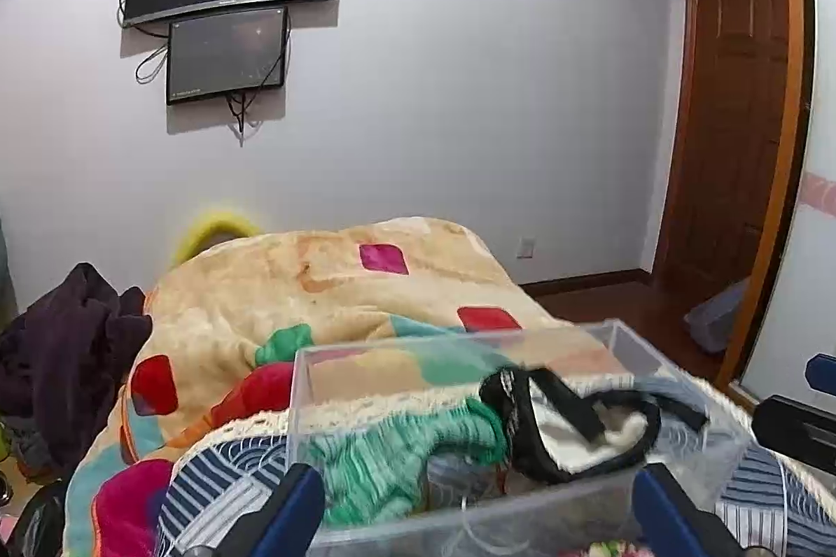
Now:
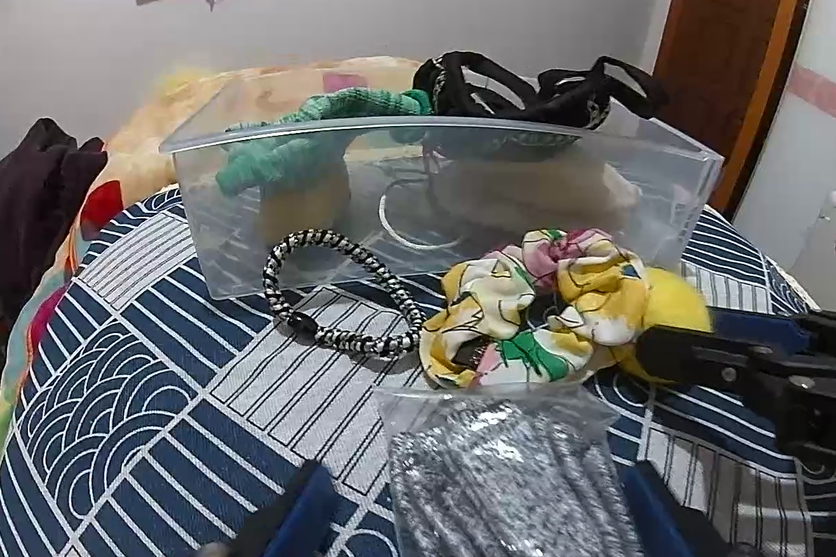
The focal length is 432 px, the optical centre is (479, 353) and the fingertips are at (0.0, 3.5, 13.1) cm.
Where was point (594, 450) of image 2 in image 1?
out of view
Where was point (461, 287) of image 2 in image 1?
out of view
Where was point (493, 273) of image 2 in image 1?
out of view
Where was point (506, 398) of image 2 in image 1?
out of view
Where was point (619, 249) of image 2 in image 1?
out of view
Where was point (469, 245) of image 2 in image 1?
[538, 544]
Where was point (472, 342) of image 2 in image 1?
out of view
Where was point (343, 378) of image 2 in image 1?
out of view
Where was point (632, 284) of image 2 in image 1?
out of view
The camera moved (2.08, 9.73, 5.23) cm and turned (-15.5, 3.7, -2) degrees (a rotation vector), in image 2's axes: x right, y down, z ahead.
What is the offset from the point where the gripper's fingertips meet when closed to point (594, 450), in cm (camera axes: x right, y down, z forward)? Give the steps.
Match in image 1: out of view, so can't triangulate
Estimated depth ≈ 11.3 cm
Right of the camera ≈ 3.1 cm
Down from the camera ≈ 2.7 cm
Offset = (right, down, depth) − fingertips = (3.1, 2.7, 11.3) − (0.0, 3.5, 13.1) = (3.1, -0.8, -1.8) cm
Between the fingers? maybe
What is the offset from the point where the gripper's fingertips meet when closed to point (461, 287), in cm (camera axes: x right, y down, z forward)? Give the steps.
Match in image 1: out of view, so can't triangulate
Estimated depth ≈ 15.9 cm
Right of the camera = (x − centre x) × depth / focal length = (461 − 479) × 15.9 / 432 = -0.7 cm
Down from the camera = (y − centre y) × depth / focal length = (287 − 353) × 15.9 / 432 = -2.4 cm
Offset = (right, down, depth) − fingertips = (-0.7, -2.4, 15.9) − (0.0, 3.5, 13.1) = (-0.7, -5.9, 2.8) cm
Between the fingers? no
